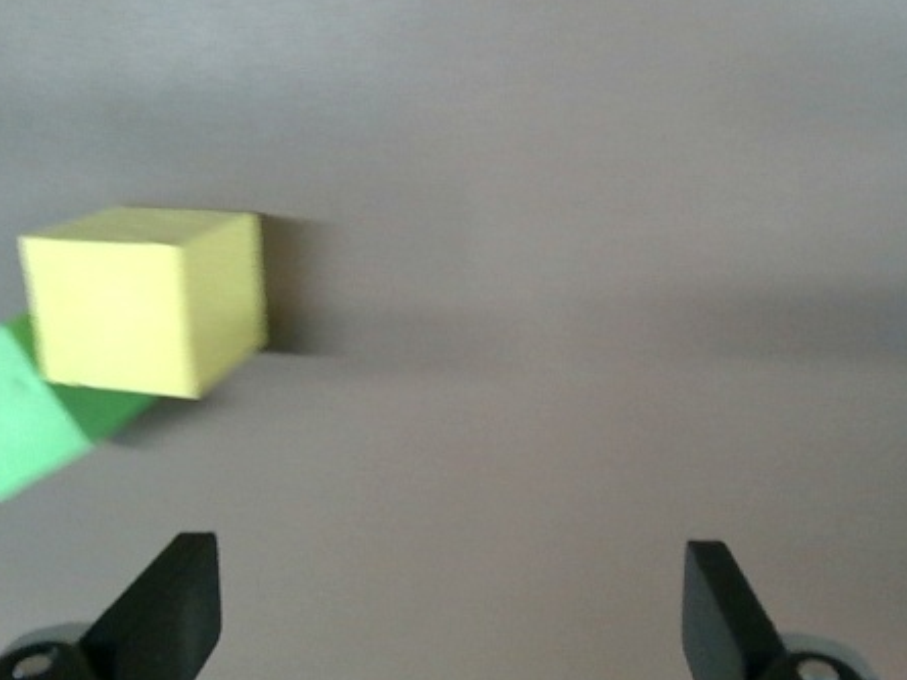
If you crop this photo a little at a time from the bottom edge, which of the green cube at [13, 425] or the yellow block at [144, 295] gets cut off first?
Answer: the green cube
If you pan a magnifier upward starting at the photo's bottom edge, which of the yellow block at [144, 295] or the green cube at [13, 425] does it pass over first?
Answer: the green cube
